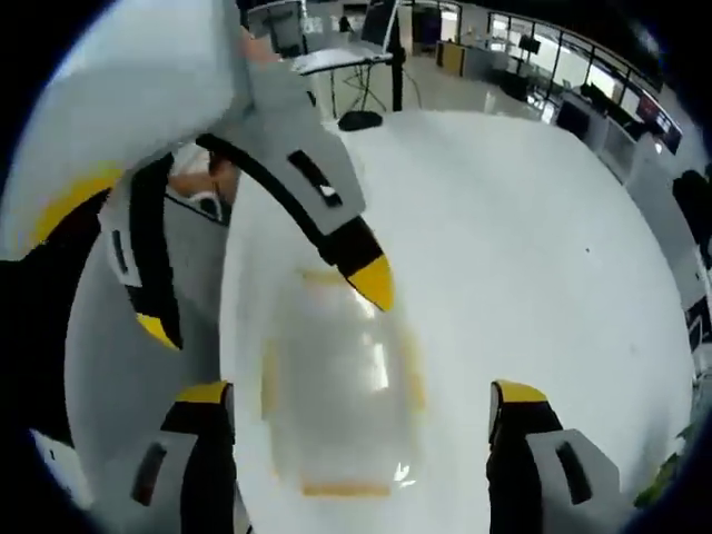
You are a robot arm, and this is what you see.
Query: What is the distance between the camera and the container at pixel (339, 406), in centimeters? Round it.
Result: Roughly 21 cm.
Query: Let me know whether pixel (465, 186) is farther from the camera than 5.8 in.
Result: yes
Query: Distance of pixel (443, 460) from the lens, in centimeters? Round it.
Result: It's about 17 cm away.
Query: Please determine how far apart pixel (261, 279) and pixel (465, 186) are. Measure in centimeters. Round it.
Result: Roughly 35 cm.
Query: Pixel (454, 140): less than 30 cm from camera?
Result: no
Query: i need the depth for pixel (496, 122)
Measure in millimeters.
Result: The depth is 489 mm.
